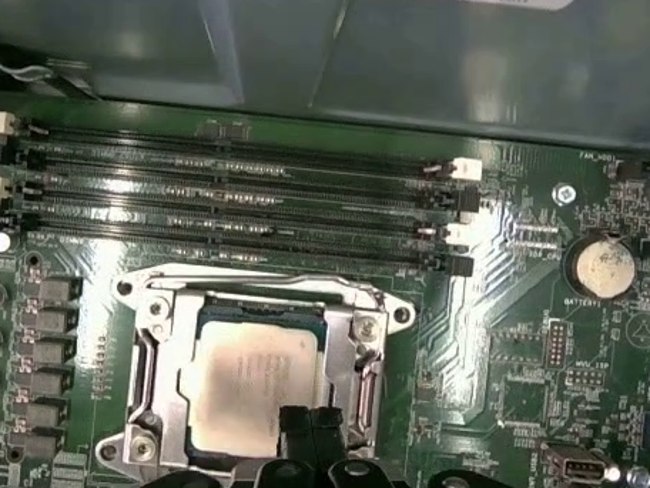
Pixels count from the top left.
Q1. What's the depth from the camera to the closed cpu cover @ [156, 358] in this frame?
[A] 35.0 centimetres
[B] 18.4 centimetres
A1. B

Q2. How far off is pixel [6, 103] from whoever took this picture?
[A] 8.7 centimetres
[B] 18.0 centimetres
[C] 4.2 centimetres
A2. B

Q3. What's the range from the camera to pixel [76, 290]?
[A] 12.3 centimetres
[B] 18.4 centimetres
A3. B

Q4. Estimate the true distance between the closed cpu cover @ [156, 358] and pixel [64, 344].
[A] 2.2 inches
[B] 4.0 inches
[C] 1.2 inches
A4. C

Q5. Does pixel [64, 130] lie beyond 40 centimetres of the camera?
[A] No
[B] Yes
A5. A

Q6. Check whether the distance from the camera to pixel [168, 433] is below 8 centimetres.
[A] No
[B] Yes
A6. A

